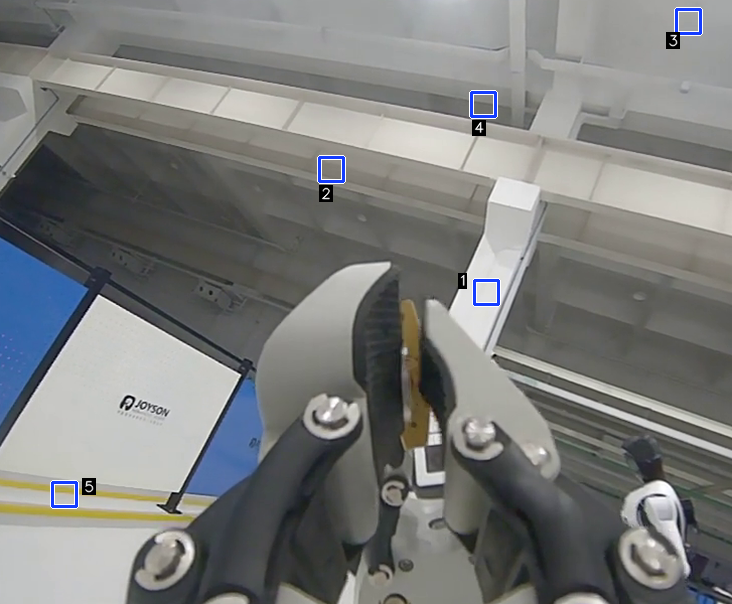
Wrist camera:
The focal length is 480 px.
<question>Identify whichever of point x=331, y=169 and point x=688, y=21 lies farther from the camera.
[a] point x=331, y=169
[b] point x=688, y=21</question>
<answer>[a] point x=331, y=169</answer>
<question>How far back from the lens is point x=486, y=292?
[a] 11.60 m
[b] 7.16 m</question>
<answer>[b] 7.16 m</answer>
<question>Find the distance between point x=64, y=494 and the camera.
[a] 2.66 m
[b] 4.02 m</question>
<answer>[a] 2.66 m</answer>
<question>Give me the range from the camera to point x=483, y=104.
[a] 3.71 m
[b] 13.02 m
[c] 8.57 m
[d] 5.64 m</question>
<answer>[c] 8.57 m</answer>
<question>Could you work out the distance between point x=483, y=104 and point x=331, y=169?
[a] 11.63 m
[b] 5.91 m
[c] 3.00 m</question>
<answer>[c] 3.00 m</answer>
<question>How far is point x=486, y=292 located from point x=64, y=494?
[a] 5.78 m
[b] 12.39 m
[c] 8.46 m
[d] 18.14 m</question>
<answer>[a] 5.78 m</answer>
